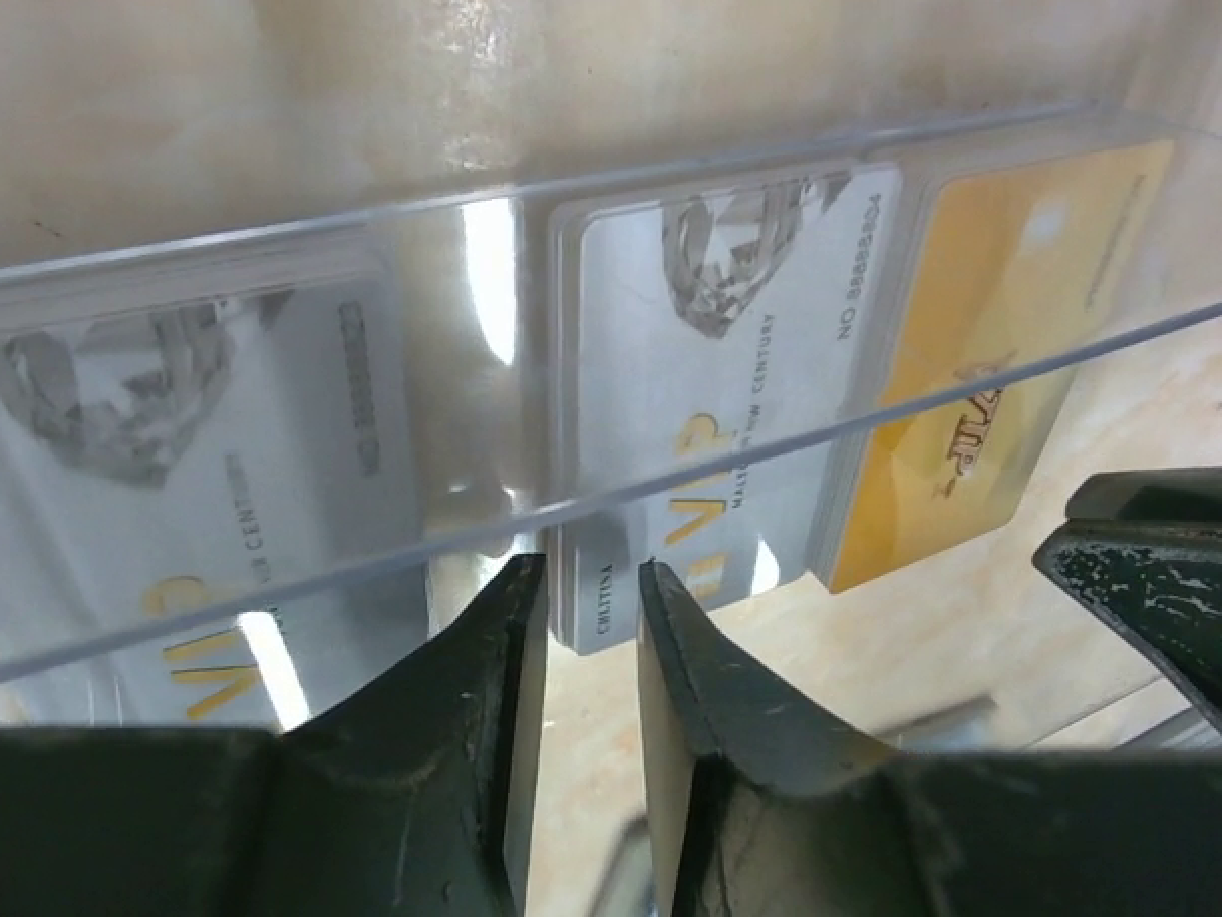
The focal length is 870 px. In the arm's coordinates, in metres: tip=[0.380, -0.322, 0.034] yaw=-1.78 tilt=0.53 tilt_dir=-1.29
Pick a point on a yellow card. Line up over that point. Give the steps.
Yellow card: pixel (1036, 221)
Going straight down, the gripper lands at: (582, 578)
Offset right in the picture ≈ 0.086 m
Offset up in the picture ≈ 0.051 m
Picture right, in the arm's axes = (cos(yaw), sin(yaw)) = (cos(-1.78), sin(-1.78)) = (-0.208, -0.978)
Picture up, in the arm's axes = (-sin(yaw), cos(yaw)) = (0.978, -0.208)
Move = offset right × picture right + offset up × picture up = 0.086 × (-0.208, -0.978) + 0.051 × (0.978, -0.208) = (0.032, -0.095) m
New position = tip + move = (0.380, -0.322) + (0.032, -0.095) = (0.412, -0.417) m
Distance to move = √(0.032² + (-0.095)²) = 0.100 m
Lined up to begin with (within 0.02 m)? 0.100 ≥ 0.02, so no
